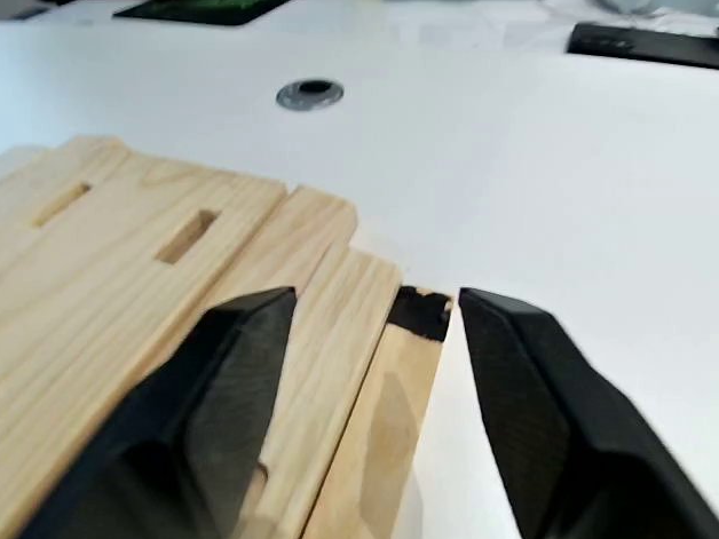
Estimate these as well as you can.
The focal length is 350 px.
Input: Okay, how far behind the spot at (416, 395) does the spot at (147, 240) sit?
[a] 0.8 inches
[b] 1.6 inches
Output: [b] 1.6 inches
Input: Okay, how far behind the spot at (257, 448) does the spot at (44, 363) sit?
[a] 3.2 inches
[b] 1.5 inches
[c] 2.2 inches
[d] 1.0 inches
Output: [b] 1.5 inches
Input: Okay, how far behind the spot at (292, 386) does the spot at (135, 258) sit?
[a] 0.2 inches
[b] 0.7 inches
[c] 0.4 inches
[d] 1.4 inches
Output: [d] 1.4 inches
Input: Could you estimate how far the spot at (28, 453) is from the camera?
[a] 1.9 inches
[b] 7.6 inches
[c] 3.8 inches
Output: [c] 3.8 inches
